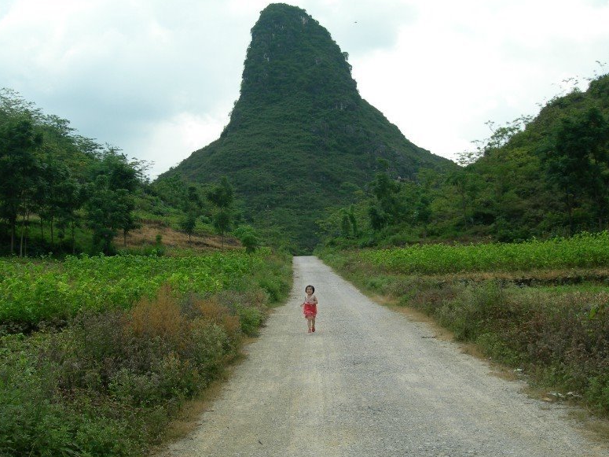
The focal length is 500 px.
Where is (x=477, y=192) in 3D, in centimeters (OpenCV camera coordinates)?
(1605, -335, 4616)

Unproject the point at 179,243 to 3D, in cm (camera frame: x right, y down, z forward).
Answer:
(-1248, 150, 4982)

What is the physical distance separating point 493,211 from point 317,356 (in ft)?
125

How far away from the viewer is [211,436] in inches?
219

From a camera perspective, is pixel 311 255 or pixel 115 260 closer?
pixel 115 260

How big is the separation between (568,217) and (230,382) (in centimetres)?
3465

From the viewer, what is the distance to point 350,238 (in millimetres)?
64202

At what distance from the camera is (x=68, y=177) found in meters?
39.4

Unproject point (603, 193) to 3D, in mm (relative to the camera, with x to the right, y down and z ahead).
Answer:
(20356, -2397, 33746)

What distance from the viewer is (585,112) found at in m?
34.5

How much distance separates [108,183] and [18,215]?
7.55 meters

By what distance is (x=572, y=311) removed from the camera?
7833mm

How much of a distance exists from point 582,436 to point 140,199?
62675 millimetres

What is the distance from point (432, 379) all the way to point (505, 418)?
187cm

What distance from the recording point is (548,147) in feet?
117

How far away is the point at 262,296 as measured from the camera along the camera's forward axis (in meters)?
17.1

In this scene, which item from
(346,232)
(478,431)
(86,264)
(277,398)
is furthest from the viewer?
(346,232)

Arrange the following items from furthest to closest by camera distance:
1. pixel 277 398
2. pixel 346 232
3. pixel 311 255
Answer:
pixel 311 255, pixel 346 232, pixel 277 398

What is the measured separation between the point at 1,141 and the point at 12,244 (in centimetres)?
757

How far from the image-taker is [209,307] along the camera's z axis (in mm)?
9822

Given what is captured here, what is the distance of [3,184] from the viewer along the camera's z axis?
113ft

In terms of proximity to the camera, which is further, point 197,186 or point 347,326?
point 197,186

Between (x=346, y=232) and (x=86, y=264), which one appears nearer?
(x=86, y=264)
